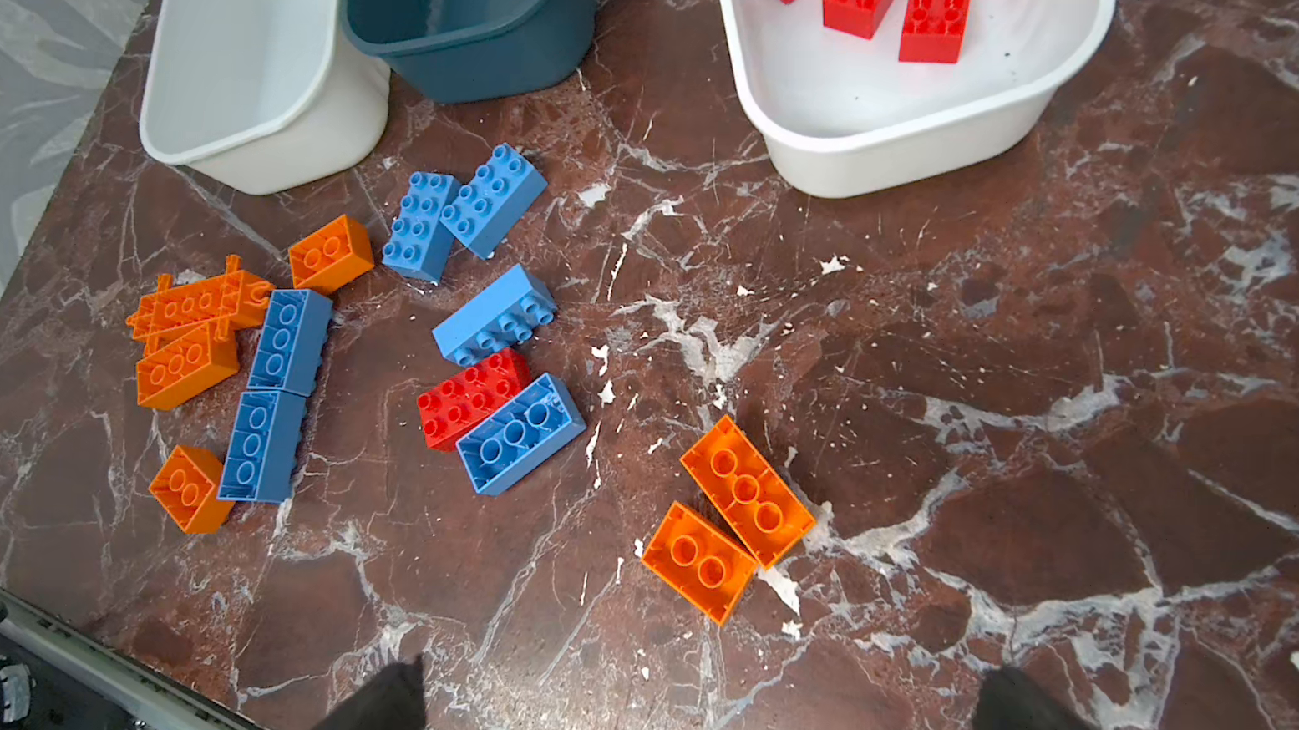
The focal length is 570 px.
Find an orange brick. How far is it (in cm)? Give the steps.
Pixel: (732, 471)
Endpoints: (702, 439), (791, 546)
Size in pixels = √((791 - 702)² + (546 - 439)²) = 139 px
Actual size ≈ 6.4 cm
Distance = focal length · actual size / size in pixels = 570 · 6.4 / 139 = 26.2 cm
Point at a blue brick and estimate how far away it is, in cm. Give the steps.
Pixel: (537, 422)
Endpoints: (498, 409), (539, 464)
Size in pixels = √((539 - 498)² + (464 - 409)²) = 69 px
Actual size ≈ 4.0 cm
Distance = focal length · actual size / size in pixels = 570 · 4.0 / 69 = 33.0 cm
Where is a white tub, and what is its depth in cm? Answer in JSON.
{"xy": [838, 144], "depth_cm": 25.2}
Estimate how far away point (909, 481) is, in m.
0.271
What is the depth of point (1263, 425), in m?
0.241
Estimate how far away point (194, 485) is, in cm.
35.7
